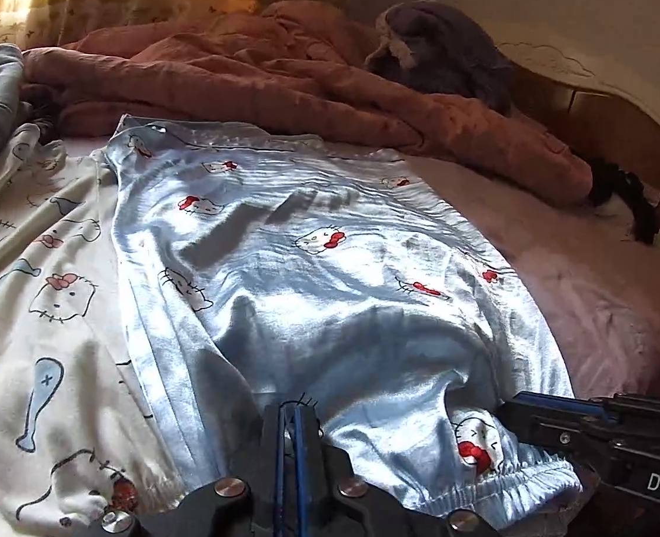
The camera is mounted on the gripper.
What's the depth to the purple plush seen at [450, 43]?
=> 28.2 in or so.
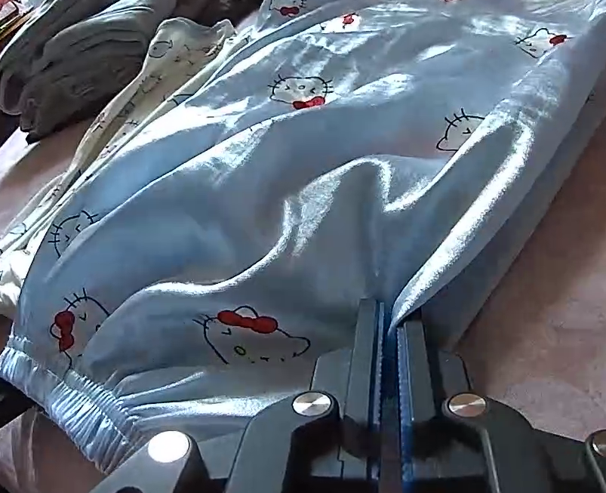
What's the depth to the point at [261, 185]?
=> 6.1 in or so.
